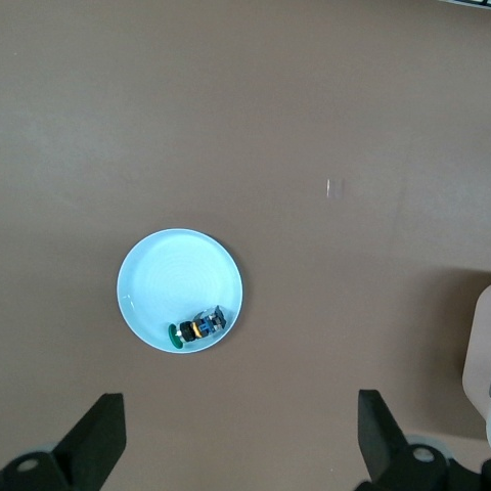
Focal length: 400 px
Query: How close are the fingertips to the light blue plate at 169,281, distance-wise in centimetres? Leave out the unit.
Result: 44.8
